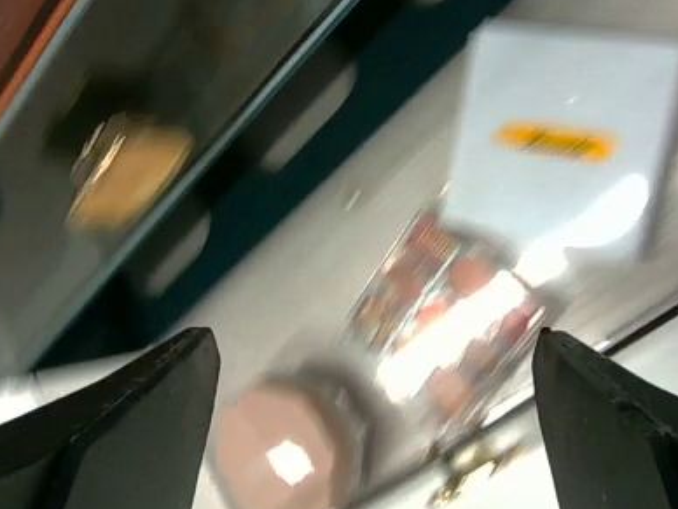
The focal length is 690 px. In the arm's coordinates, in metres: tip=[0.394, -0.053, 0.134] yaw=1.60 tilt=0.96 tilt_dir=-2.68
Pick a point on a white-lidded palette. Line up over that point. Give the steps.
White-lidded palette: at (574, 142)
Going straight down, the gripper lands at: (554, 295)
Error right in the picture ≈ 0.008 m
Error up in the picture ≈ 0.057 m
Picture right, in the arm's axes = (cos(yaw), sin(yaw)) = (cos(1.60), sin(1.60)) = (-0.029, 1.000)
Picture up, in the arm's axes = (-sin(yaw), cos(yaw)) = (-1.000, -0.029)
Move = error right × picture right + error up × picture up = 0.008 × (-0.029, 1.000) + 0.057 × (-1.000, -0.029) = (-0.057, 0.006) m
New position = tip + move = (0.394, -0.053) + (-0.057, 0.006) = (0.337, -0.047) m
Length of the move = √((-0.057)² + 0.006²) = 0.057 m
Lined up before moving (within 0.02 m)? 0.057 ≥ 0.02, so no
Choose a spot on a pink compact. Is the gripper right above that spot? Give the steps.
Pink compact: at (282, 452)
Going straight down, the gripper lands at: (554, 295)
Error right in the picture ≈ -0.107 m
Error up in the picture ≈ -0.068 m
Picture right, in the arm's axes = (cos(yaw), sin(yaw)) = (cos(1.60), sin(1.60)) = (-0.029, 1.000)
Picture up, in the arm's axes = (-sin(yaw), cos(yaw)) = (-1.000, -0.029)
Move = error right × picture right + error up × picture up = -0.107 × (-0.029, 1.000) + (-0.068) × (-1.000, -0.029) = (0.071, -0.105) m
New position = tip + move = (0.394, -0.053) + (0.071, -0.105) = (0.465, -0.158) m
Length of the move = √(0.071² + (-0.105)²) = 0.127 m
Lined up (within 0.02 m)? 0.127 ≥ 0.02, so no
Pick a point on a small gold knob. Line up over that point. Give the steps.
Small gold knob: at (474, 460)
Going straight down, the gripper lands at: (554, 295)
Error right in the picture ≈ -0.034 m
Error up in the picture ≈ -0.069 m
Picture right, in the arm's axes = (cos(yaw), sin(yaw)) = (cos(1.60), sin(1.60)) = (-0.029, 1.000)
Picture up, in the arm's axes = (-sin(yaw), cos(yaw)) = (-1.000, -0.029)
Move = error right × picture right + error up × picture up = -0.034 × (-0.029, 1.000) + (-0.069) × (-1.000, -0.029) = (0.070, -0.032) m
New position = tip + move = (0.394, -0.053) + (0.070, -0.032) = (0.464, -0.085) m
Length of the move = √(0.070² + (-0.032)²) = 0.077 m
Lined up before moving (within 0.02 m)? 0.077 ≥ 0.02, so no
